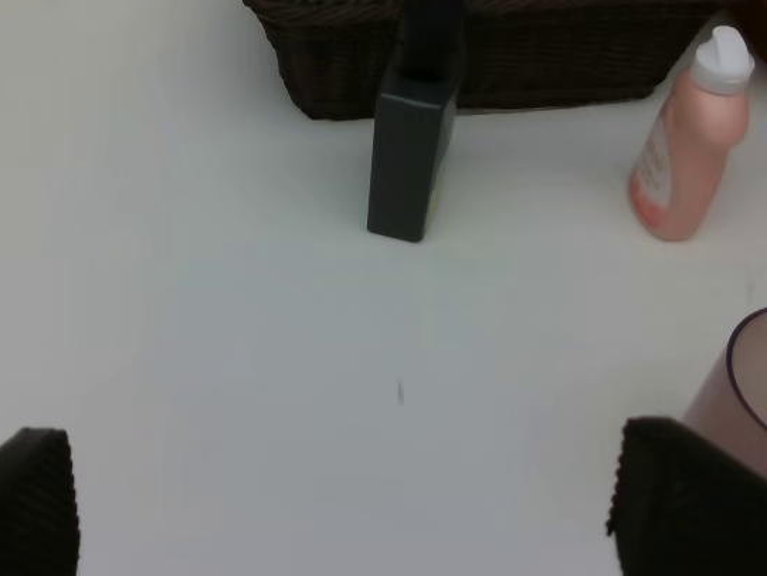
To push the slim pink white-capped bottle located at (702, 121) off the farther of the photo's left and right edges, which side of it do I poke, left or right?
right

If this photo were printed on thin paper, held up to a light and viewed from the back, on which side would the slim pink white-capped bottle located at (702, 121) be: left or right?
left

